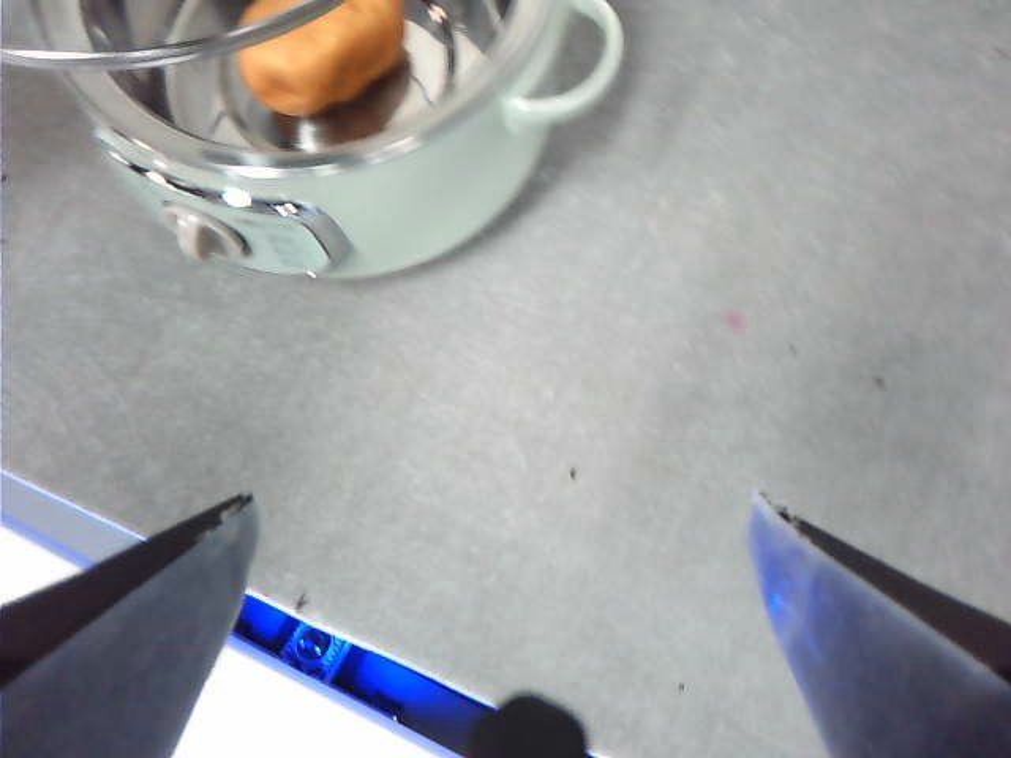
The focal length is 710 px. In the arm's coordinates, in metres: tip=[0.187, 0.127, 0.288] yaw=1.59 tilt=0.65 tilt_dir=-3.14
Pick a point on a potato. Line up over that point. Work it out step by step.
Potato: at (319, 51)
Where the gripper would land: (508, 571)
Offset right in the image ≈ -0.093 m
Offset up in the image ≈ 0.237 m
Image right, in the arm's axes = (cos(yaw), sin(yaw)) = (cos(1.59), sin(1.59)) = (-0.019, 1.000)
Image up, in the arm's axes = (-sin(yaw), cos(yaw)) = (-1.000, -0.019)
Move = offset right × image right + offset up × image up = -0.093 × (-0.019, 1.000) + 0.237 × (-1.000, -0.019) = (-0.235, -0.098) m
Goal = tip + move = (0.187, 0.127) + (-0.235, -0.098) = (-0.048, 0.029) m
Length of the move = √((-0.235)² + (-0.098)²) = 0.255 m
Already lined up (within 0.02 m)? 0.255 ≥ 0.02, so no
